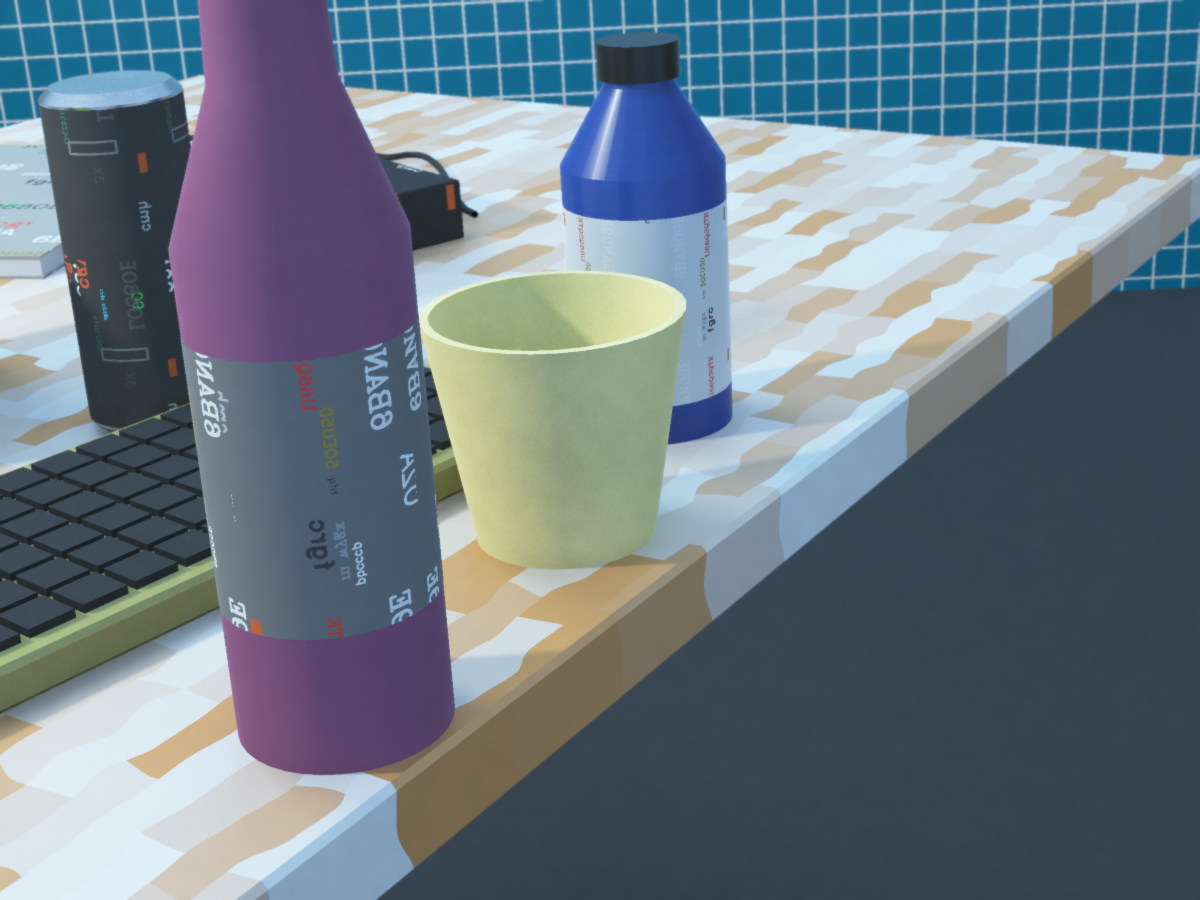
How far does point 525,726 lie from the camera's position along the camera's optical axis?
535 millimetres

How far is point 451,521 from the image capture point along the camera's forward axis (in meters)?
0.64

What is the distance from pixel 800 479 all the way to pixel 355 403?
0.24m

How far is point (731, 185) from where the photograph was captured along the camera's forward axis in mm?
1047

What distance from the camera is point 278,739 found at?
0.49 metres

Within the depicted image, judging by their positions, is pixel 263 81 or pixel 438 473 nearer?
pixel 263 81

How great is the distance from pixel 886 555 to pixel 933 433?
145.1cm

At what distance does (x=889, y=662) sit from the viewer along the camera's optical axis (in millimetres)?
1954

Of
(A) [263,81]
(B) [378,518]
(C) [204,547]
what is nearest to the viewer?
(A) [263,81]

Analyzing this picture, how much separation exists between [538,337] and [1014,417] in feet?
6.63

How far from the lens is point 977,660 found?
1.95m

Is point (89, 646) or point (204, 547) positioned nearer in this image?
point (89, 646)

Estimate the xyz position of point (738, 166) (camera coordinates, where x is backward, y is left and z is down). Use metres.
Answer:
(-1.087, -0.080, -0.165)

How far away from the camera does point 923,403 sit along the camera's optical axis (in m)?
0.75

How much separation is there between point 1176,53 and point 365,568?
2.71m

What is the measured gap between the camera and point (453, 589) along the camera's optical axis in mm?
591

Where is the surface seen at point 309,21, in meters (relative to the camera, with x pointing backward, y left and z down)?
(-0.439, 0.068, -0.100)
